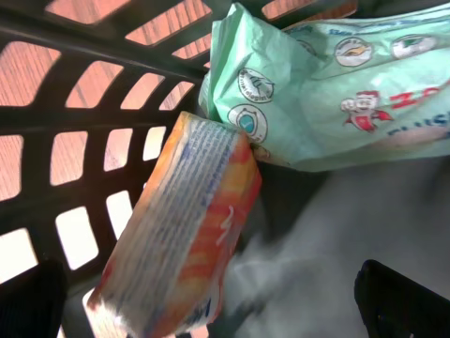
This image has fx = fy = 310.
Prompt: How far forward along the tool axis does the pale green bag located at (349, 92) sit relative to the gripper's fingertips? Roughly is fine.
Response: 0.03 m

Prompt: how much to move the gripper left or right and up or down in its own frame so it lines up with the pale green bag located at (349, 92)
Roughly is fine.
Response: Right: 0.05 m; up: 0.05 m

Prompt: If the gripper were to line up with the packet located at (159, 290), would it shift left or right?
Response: Left

